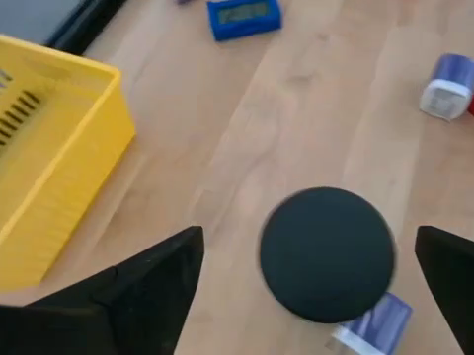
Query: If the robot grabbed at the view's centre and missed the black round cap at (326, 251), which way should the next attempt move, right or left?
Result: right
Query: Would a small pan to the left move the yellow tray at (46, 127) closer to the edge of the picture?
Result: no
